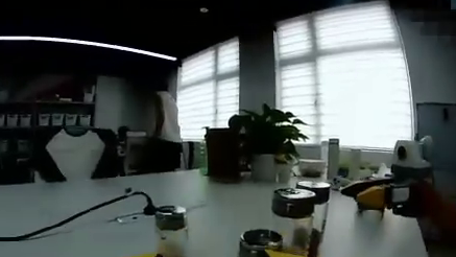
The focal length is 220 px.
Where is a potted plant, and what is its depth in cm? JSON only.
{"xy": [270, 131], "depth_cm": 99.4}
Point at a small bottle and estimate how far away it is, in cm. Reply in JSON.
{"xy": [170, 216], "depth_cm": 27.4}
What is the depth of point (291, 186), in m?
0.92
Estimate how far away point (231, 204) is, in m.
0.65
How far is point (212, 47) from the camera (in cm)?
373.5
